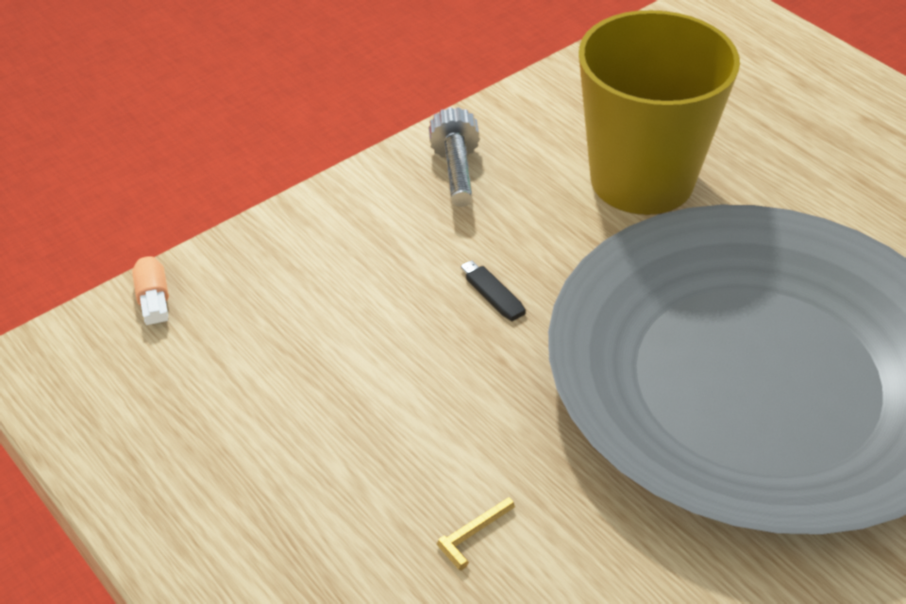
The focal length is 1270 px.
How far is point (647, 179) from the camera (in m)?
0.671
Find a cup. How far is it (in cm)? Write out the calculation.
Pixel: (645, 134)
Edges: (659, 10), (659, 213)
Apparent size = 213 - 10 = 203 px
Real size: about 10.9 cm
Distance = focal length * real size / apparent size = 1270 * 10.9 / 203 = 68.2 cm
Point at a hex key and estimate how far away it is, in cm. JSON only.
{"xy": [470, 530], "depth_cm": 54.9}
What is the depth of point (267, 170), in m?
1.882
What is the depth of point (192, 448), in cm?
58.6
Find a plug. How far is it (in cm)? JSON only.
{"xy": [494, 291], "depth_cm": 64.8}
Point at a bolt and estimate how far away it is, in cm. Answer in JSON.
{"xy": [456, 146], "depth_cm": 70.6}
